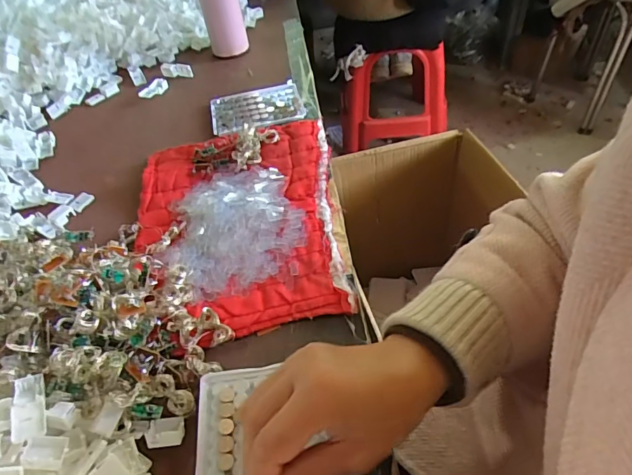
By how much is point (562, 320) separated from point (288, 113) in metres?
0.48

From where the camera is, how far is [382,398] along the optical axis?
246 mm

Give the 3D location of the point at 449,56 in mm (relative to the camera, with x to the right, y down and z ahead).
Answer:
(597, -807, 1972)

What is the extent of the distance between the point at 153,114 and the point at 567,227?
592 mm

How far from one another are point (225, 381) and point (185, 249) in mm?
166

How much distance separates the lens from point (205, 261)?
1.462 feet

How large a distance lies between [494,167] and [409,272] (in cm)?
34.0

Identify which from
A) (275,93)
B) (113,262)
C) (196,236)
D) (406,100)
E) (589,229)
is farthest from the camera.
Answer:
(406,100)

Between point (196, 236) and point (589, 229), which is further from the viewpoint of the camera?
point (196, 236)

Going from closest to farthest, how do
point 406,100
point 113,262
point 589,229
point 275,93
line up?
point 589,229, point 113,262, point 275,93, point 406,100

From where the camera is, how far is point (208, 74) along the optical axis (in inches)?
29.65

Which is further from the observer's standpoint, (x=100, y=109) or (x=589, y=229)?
(x=100, y=109)

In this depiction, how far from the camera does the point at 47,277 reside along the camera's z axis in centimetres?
38.4

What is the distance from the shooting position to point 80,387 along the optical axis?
334mm

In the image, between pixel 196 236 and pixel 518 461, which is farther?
pixel 196 236

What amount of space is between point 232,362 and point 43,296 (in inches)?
6.26

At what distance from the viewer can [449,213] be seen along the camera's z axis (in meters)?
1.06

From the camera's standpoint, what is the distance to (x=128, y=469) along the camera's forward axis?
311 millimetres

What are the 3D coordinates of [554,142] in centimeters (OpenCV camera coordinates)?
(91.2, -36.1, 169.1)

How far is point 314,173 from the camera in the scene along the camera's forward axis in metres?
0.53

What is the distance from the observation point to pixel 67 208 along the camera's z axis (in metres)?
0.53

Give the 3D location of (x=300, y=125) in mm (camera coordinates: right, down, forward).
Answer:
(-21, -152, 600)

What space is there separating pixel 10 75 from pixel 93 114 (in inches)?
6.43
